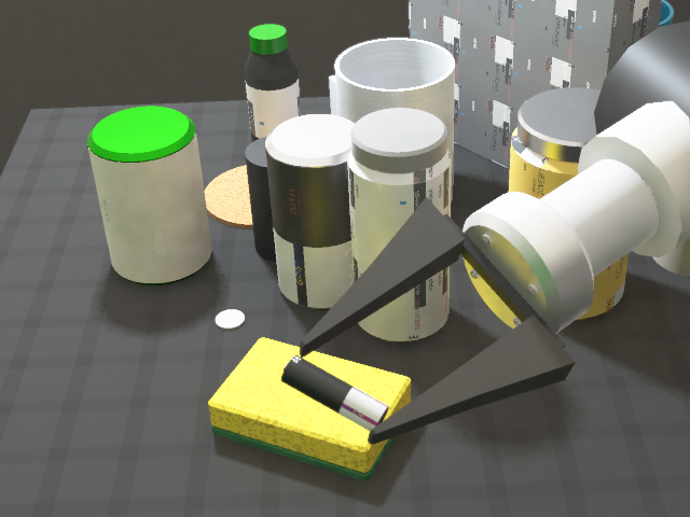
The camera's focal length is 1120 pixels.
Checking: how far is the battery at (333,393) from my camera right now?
approx. 509 millimetres
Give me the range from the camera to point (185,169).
approx. 764 millimetres
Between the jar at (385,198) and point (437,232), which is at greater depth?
the jar at (385,198)
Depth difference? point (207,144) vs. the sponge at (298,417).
approx. 318 millimetres
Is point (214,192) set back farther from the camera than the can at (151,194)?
yes
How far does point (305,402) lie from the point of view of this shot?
approx. 662 millimetres
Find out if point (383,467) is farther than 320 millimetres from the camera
yes
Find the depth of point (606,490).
approx. 630 millimetres
